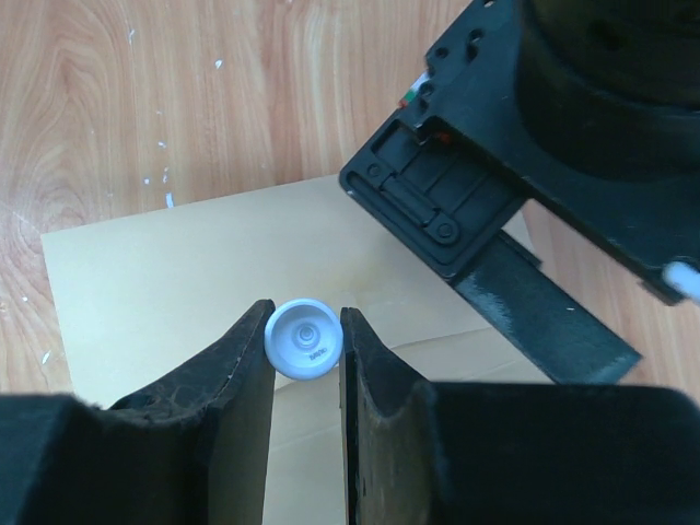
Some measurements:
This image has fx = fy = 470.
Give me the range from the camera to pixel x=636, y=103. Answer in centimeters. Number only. 8.3
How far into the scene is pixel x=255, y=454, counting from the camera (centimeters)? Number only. 10.6
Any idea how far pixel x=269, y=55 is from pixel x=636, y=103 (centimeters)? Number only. 18.0
